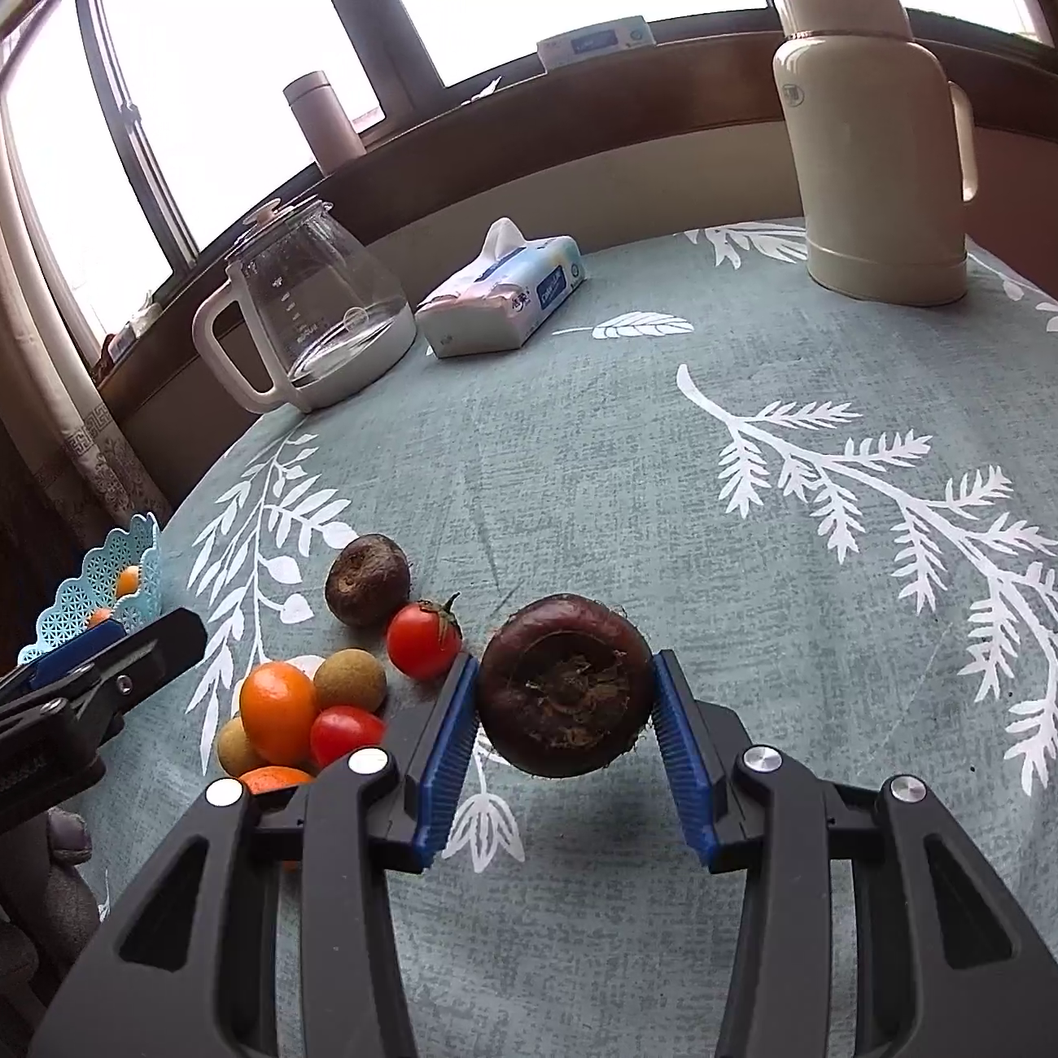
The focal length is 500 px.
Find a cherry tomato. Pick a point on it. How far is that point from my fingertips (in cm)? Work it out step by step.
Where the fingertips would meet: pixel (570, 675), depth ≈ 12.9 cm
Cherry tomato: pixel (424, 640), depth ≈ 16.7 cm
Ahead = object depth - fingertip depth = 16.7 - 12.9 = 3.8 cm
Right of the fingertips ≈ -5.0 cm
Down from the fingertips ≈ -0.1 cm
Total distance = sqrt(ahead^2 + right^2 + down^2) = sqrt(3.8^2 + (-5.0)^2 + (-0.1)^2) = 6.3 cm
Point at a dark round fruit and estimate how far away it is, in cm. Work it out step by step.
Pixel: (566, 684)
Edges: (477, 686), (654, 686)
Apparent size = 654 - 477 = 177 px
Actual size ≈ 4.0 cm
Depth = focal length * actual size / apparent size = 500 * 4.0 / 177 = 11.3 cm
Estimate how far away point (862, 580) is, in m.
0.141
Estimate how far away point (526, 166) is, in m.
0.455
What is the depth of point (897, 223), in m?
0.212
